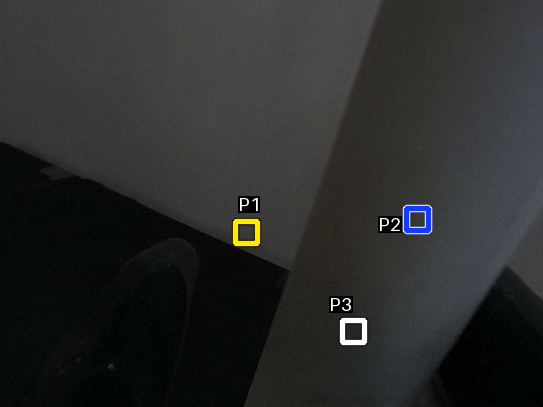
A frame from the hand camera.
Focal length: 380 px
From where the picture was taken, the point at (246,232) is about fifty-four centimetres away.
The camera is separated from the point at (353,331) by six centimetres.
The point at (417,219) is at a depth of six centimetres.
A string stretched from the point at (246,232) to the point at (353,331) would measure forty-eight centimetres.
